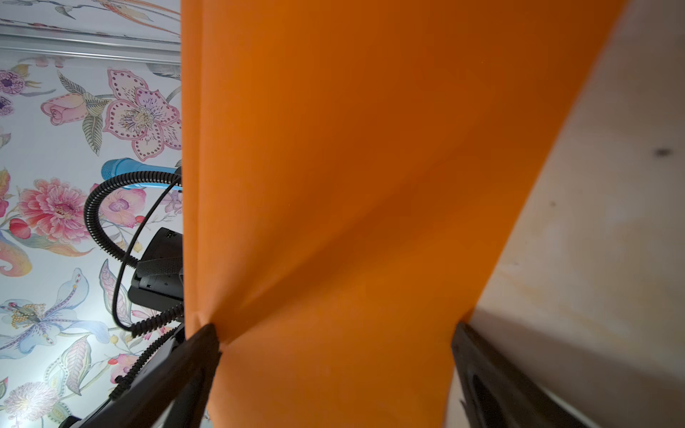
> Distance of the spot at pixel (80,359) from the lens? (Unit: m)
0.566
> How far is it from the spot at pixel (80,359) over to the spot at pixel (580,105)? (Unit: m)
0.909
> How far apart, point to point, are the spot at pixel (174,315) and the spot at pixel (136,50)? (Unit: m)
0.497
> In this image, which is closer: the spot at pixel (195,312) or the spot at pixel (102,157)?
spot at pixel (195,312)
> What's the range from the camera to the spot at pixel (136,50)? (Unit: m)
0.453
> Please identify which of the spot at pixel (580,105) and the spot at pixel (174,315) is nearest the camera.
spot at pixel (580,105)
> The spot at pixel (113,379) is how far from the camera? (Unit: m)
0.599
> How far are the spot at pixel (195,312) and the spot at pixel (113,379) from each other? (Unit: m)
0.798
